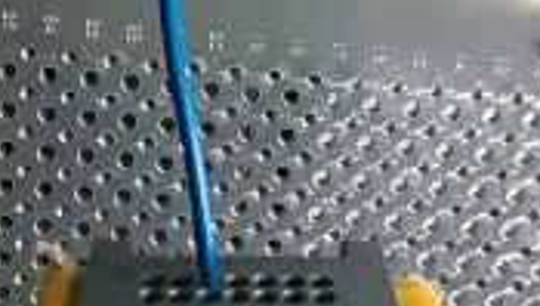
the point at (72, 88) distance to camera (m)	0.45
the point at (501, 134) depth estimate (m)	0.47
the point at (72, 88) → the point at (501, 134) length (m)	0.21
